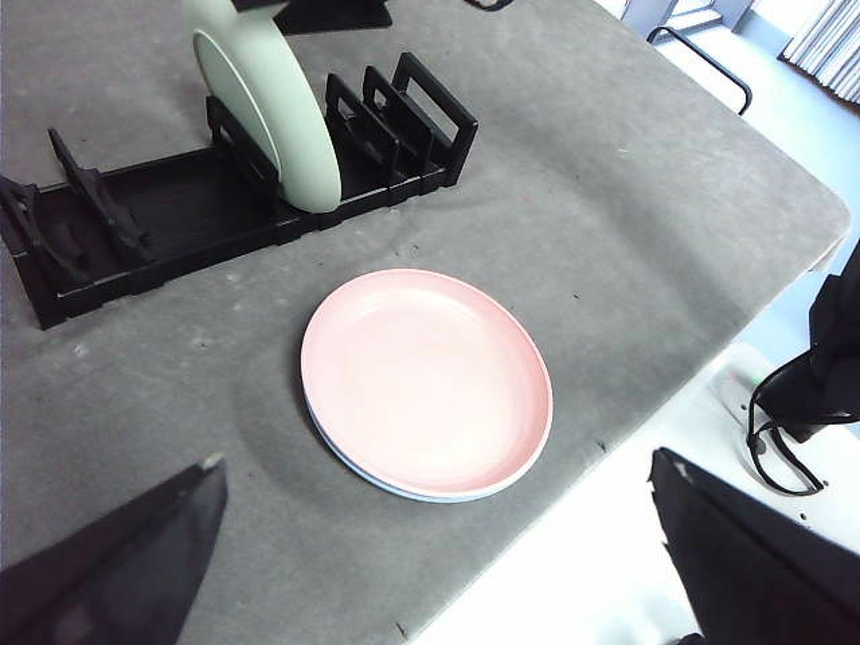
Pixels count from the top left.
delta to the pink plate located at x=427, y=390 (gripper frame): Left 1.1 centimeters, down 14.9 centimeters, forward 33.0 centimeters
